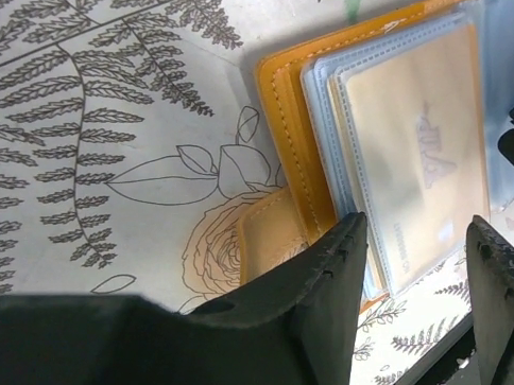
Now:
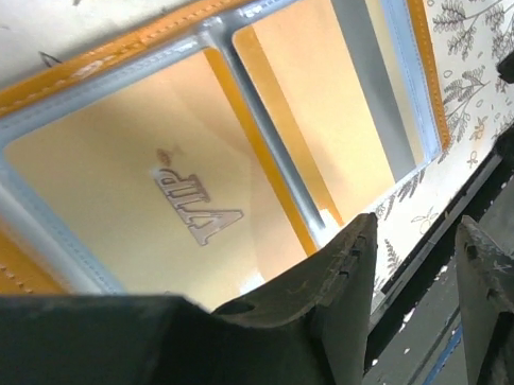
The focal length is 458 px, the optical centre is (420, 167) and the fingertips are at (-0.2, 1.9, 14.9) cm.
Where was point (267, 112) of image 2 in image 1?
[490, 89]
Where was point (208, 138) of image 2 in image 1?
[455, 99]
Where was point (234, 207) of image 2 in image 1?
[452, 160]
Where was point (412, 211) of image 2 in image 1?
out of view
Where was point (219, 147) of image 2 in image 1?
[458, 109]
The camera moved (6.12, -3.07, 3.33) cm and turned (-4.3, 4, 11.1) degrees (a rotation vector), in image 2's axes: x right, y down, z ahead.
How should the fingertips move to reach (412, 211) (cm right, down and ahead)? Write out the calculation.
Match in image 1: out of view, so can't triangulate
Depth: about 23.5 cm
Right of the camera = (x - centre x) * depth / focal length = (412 - 420) * 23.5 / 458 = -0.4 cm
Down from the camera = (y - centre y) * depth / focal length = (211 - 167) * 23.5 / 458 = 2.3 cm
From the fingertips = (right, down, depth) - fingertips = (-0.4, 2.3, 23.5) - (-0.2, 1.9, 14.9) = (-0.2, 0.4, 8.6) cm
Between the fingers? no
